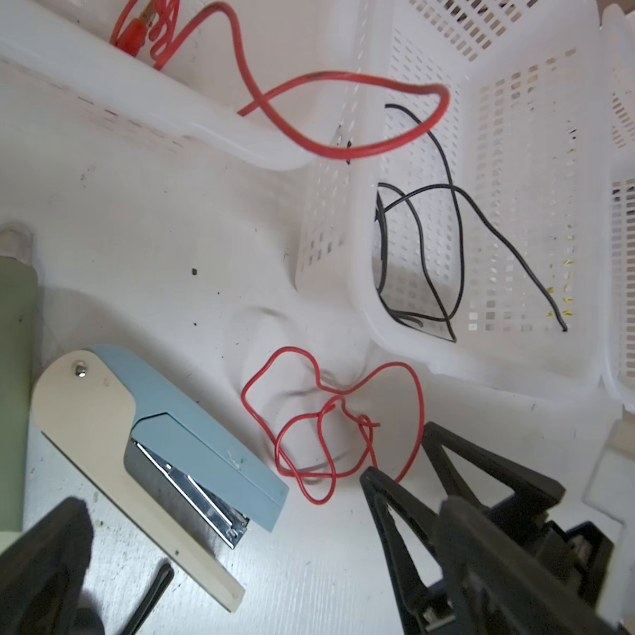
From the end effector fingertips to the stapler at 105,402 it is 0.099 meters.
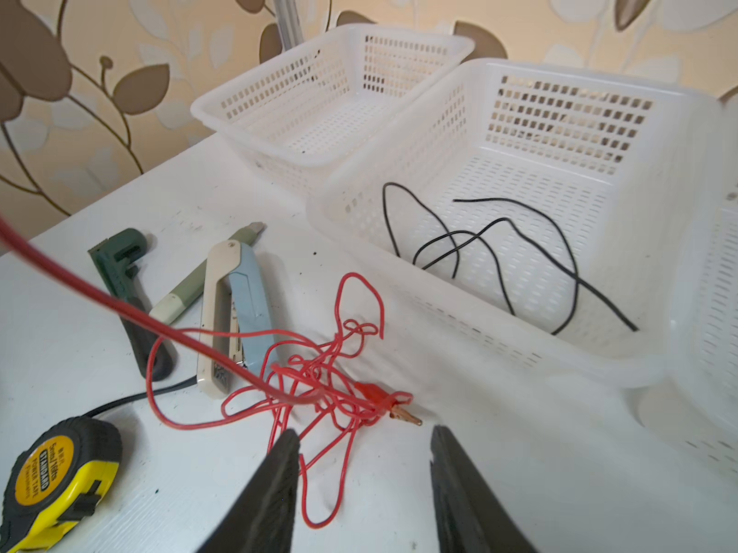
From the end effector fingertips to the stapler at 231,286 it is 0.255 meters.
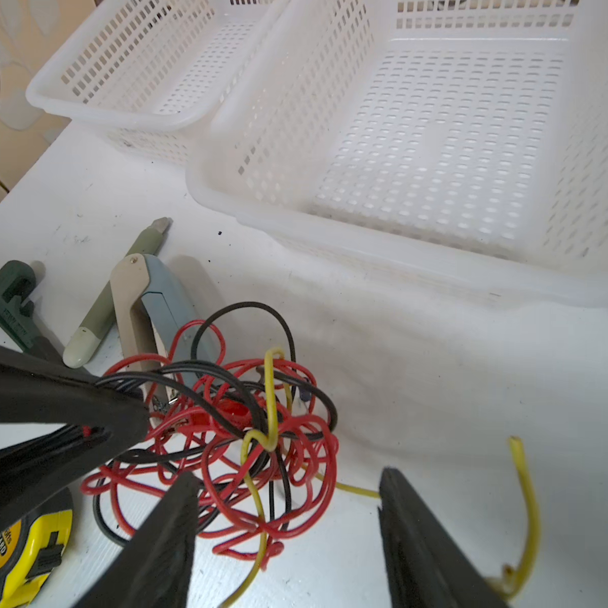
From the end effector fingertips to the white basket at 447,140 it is 0.319 meters.
